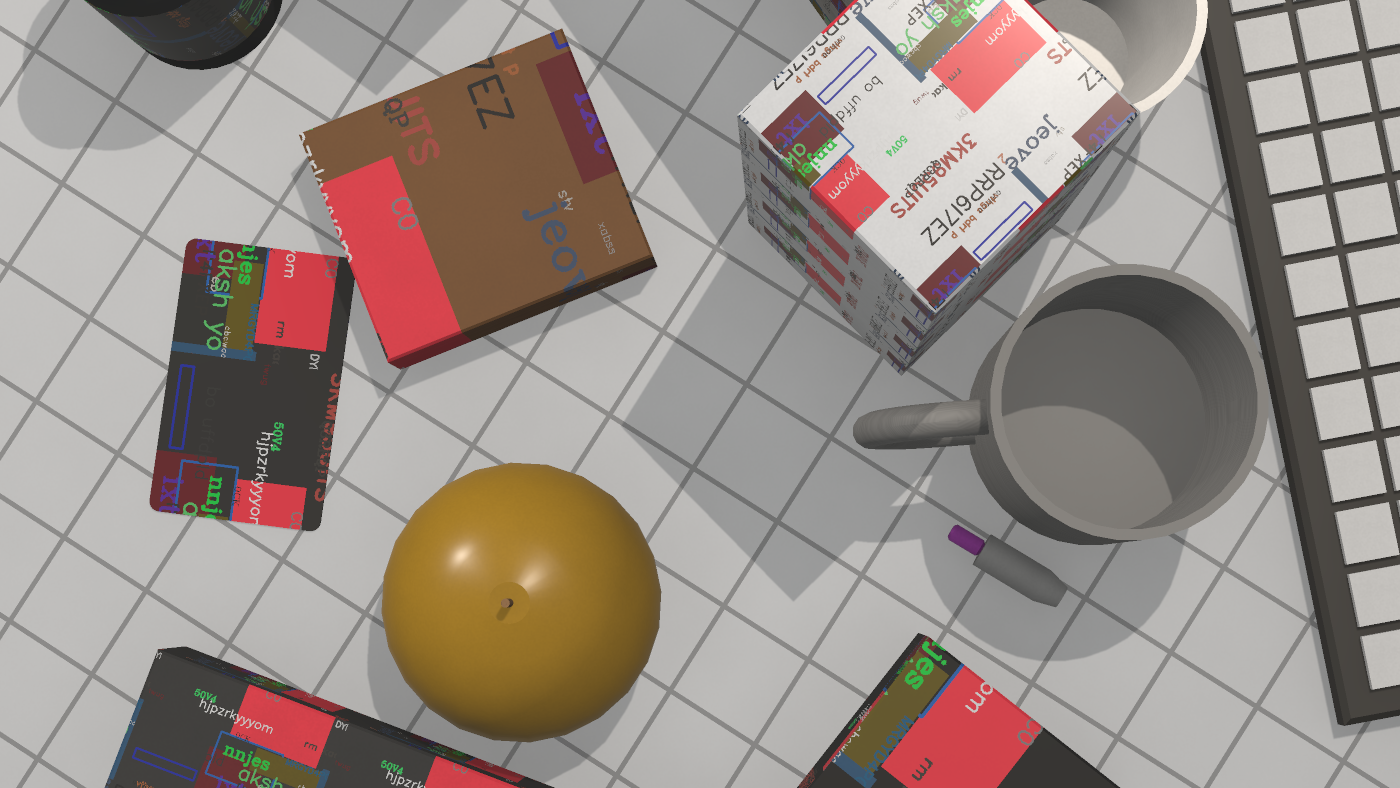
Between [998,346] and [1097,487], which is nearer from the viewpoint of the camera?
[998,346]

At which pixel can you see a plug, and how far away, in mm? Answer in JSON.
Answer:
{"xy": [1011, 567], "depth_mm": 824}

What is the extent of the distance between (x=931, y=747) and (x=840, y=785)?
0.092ft

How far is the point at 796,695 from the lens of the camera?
2.738ft

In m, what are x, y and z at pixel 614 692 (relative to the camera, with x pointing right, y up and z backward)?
(-0.025, -0.086, -0.784)

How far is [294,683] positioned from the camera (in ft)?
2.755

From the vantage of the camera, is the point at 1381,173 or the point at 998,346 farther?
the point at 1381,173

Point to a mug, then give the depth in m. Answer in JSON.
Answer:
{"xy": [1105, 409], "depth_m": 0.834}

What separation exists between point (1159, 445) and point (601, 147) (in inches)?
7.61

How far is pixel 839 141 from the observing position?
0.648 meters

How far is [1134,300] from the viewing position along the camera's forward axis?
2.624ft

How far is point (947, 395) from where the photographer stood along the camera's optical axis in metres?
0.840

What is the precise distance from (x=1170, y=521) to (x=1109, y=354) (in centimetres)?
9.7

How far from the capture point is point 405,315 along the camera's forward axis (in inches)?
32.18

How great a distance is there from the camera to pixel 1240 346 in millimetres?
746

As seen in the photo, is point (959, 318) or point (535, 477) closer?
point (535, 477)

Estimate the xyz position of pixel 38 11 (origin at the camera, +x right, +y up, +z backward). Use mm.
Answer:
(-209, 121, -857)

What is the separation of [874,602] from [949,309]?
16.3 cm

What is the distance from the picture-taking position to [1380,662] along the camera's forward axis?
2.667 ft
